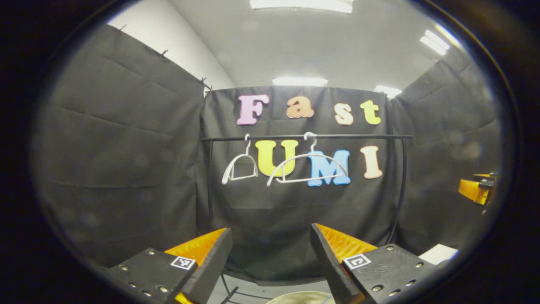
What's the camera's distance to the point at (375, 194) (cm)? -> 102.0 cm
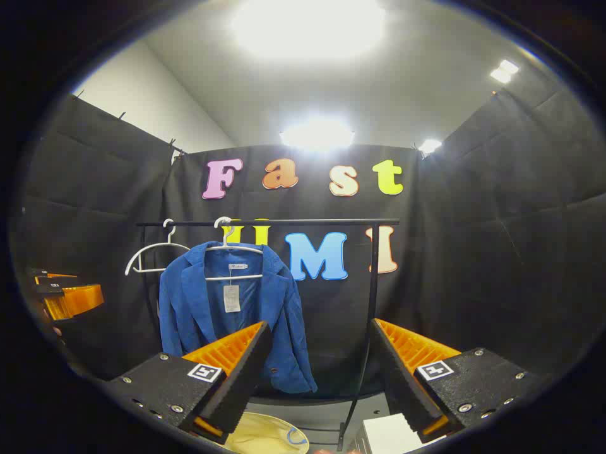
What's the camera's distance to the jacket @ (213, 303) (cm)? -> 47.9 cm
